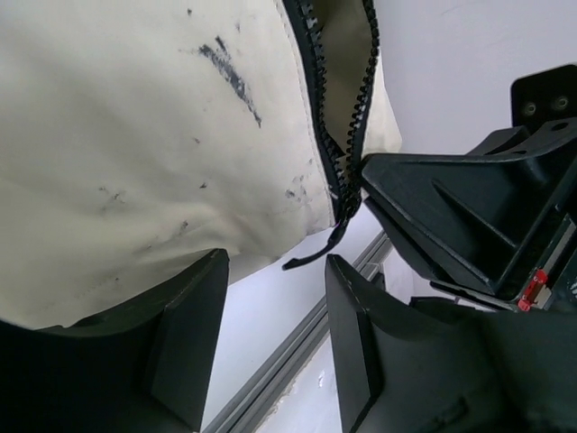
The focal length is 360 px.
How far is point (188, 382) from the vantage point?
0.097 metres

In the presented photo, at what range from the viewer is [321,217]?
145mm

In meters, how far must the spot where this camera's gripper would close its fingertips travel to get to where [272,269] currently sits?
0.188

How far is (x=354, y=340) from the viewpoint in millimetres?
81

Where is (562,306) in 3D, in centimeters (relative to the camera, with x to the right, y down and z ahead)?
(14.3, 4.5, 18.4)

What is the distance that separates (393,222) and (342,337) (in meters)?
0.080

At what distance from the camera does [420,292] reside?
78.6cm

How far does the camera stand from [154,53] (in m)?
0.089

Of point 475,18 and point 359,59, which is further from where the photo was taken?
point 475,18

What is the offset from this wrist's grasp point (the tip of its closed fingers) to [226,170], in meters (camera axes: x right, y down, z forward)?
(-0.014, -0.033, -0.034)

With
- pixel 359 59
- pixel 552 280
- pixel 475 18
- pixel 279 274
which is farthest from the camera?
pixel 475 18

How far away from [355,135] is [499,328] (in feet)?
0.364

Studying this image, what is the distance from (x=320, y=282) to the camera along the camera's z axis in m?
0.420

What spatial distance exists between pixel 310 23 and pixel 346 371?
10.0 cm

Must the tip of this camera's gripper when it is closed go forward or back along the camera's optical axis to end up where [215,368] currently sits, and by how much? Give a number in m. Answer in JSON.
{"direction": "forward", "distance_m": 0.120}

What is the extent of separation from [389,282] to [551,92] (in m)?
0.452

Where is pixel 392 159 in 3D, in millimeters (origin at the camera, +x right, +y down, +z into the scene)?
(44, -26, 151)

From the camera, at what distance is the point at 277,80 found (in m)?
0.108

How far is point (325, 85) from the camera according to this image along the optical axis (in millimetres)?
131

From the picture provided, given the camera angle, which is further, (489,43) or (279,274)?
(489,43)

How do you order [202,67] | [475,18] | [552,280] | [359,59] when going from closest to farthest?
[202,67] → [359,59] → [552,280] → [475,18]

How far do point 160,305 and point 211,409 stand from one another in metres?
0.219

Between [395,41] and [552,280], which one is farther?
[395,41]

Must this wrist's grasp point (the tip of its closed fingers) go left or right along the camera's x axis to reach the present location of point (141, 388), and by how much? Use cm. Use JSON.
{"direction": "left", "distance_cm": 2.2}

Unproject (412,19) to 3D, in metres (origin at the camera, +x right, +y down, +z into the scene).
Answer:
(0.219, -0.354, 0.619)

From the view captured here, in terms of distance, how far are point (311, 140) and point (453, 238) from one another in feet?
0.273

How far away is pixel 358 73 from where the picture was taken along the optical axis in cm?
12.9
